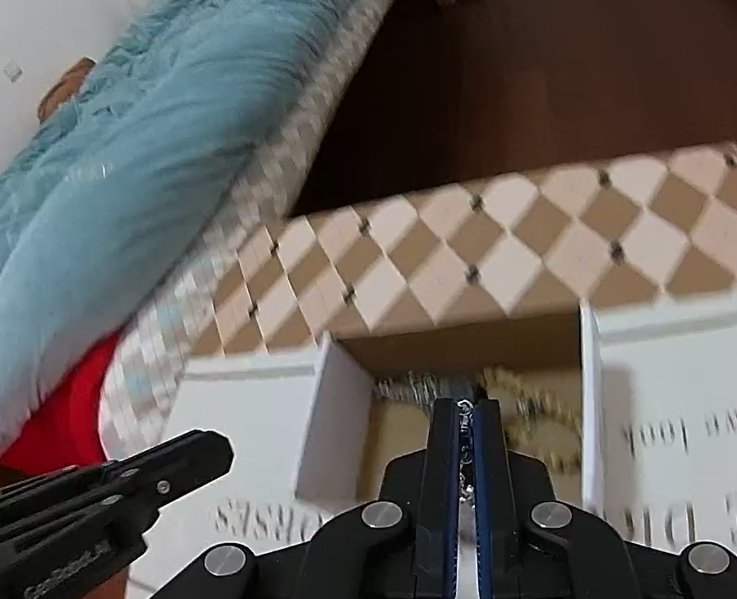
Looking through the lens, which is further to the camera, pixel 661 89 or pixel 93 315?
pixel 661 89

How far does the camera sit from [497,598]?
0.205 ft

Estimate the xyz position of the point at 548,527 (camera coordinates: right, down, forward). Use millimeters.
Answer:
(27, 37, 71)

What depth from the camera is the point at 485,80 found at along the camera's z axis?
1419 millimetres

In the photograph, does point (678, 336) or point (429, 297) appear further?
point (429, 297)

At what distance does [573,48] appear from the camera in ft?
4.355

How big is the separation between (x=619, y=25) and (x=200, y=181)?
141.3 cm

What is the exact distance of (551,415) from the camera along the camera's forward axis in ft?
1.028

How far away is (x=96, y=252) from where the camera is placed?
0.534 m

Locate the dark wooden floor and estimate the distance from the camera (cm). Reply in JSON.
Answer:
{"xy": [551, 55], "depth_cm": 134.9}

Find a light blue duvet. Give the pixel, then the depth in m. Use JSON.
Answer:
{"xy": [181, 121], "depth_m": 0.611}

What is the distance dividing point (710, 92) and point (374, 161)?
3.085ft

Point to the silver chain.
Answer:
[467,453]

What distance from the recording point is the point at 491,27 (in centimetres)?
161.6

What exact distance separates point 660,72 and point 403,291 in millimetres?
1152

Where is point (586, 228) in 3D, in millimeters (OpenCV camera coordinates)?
(178, -59, 387)

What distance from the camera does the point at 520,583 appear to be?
65mm

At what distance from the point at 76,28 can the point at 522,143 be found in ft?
7.395

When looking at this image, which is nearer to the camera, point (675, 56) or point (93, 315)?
point (93, 315)

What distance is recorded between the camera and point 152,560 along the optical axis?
0.409 metres
